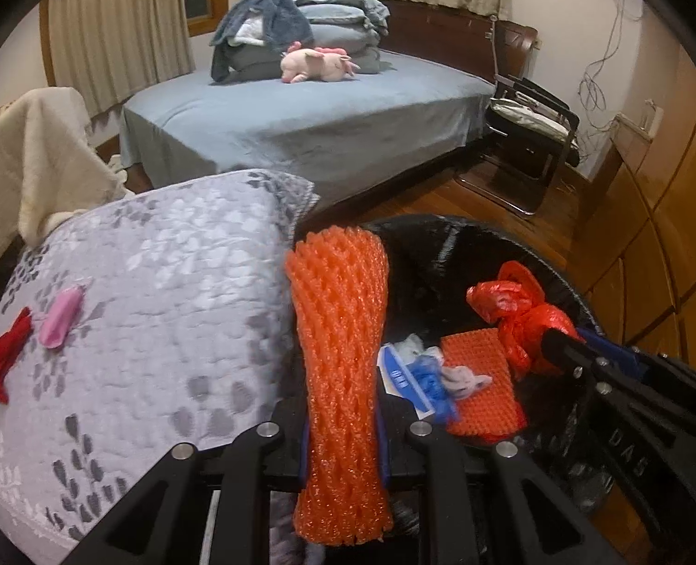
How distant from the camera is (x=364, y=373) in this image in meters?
0.094

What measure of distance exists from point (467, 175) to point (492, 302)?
1472 millimetres

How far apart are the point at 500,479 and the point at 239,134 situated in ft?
2.301

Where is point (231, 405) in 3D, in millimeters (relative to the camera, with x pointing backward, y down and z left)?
(-187, 92, 88)

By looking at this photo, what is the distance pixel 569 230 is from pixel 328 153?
137.0 centimetres

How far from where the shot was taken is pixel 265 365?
8.44 inches

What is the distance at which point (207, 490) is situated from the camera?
57 millimetres

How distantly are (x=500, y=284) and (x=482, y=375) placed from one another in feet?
0.627

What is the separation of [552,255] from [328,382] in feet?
4.496

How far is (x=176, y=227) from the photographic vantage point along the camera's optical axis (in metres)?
0.302

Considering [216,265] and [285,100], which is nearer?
[216,265]

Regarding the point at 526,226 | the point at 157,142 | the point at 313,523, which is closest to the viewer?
the point at 313,523

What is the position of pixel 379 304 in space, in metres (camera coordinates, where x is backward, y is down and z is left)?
(-0.115, 0.009, -0.013)

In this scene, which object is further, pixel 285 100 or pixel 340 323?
pixel 285 100

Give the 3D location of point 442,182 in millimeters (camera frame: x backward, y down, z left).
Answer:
(-1306, -505, -469)

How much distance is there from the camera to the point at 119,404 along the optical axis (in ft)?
0.566

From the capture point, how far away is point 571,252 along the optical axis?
106.6 cm

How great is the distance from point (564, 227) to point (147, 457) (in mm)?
1796

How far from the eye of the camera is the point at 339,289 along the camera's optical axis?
111 millimetres

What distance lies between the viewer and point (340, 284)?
0.369ft

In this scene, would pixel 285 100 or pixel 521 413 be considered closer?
pixel 521 413

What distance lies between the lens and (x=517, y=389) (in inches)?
11.73

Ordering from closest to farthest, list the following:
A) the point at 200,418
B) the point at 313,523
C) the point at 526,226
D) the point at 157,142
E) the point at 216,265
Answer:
the point at 313,523 → the point at 200,418 → the point at 216,265 → the point at 157,142 → the point at 526,226
